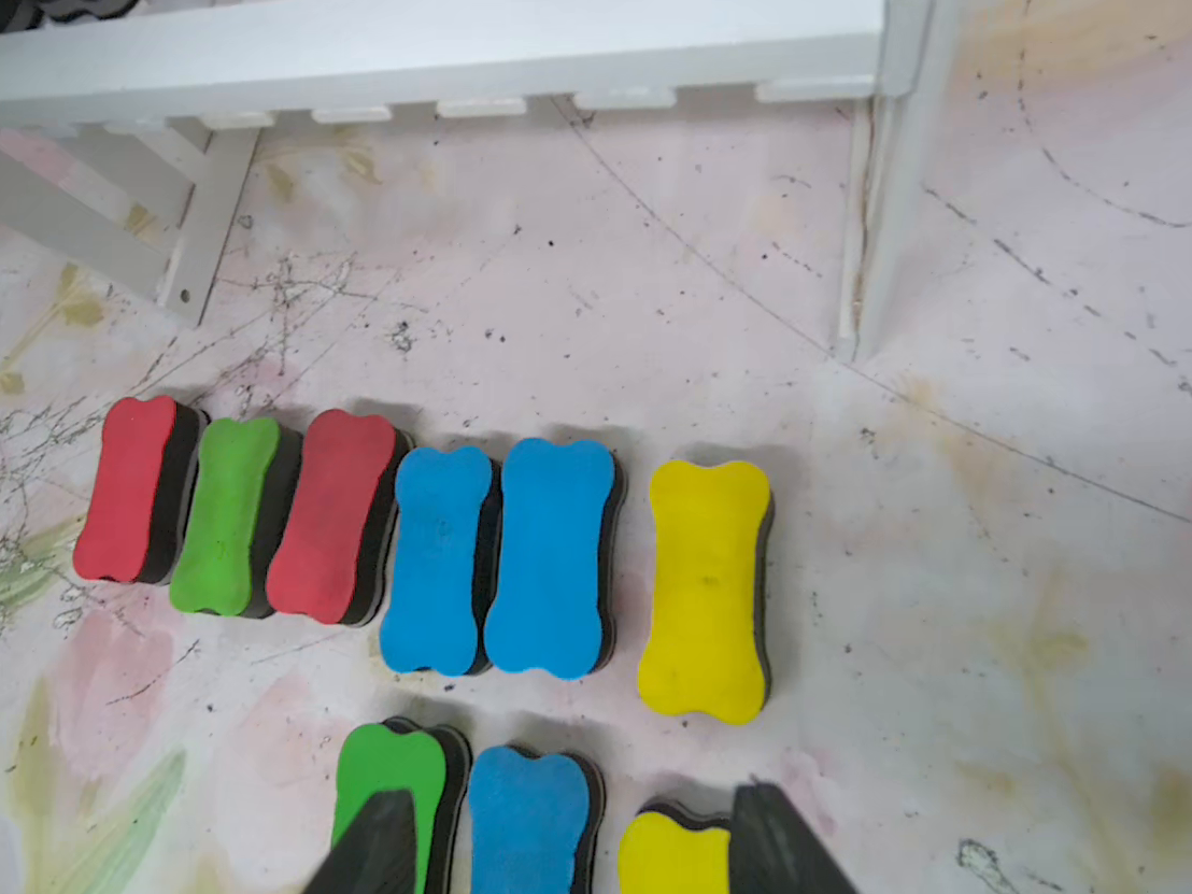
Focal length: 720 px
How about the red eraser located at (334, 542), does it exceed 20 millimetres across? True or false?
true
What is the Euclidean distance between the red eraser located at (334, 542) and the yellow-topped eraser located at (714, 506)? A rough figure will do.
135 millimetres
Depth to the yellow-topped eraser located at (714, 506), please. A rough figure will do.
220 millimetres
How far away does the red eraser located at (334, 542) sit from the point where this was shot? A rough figure will do.
258 millimetres
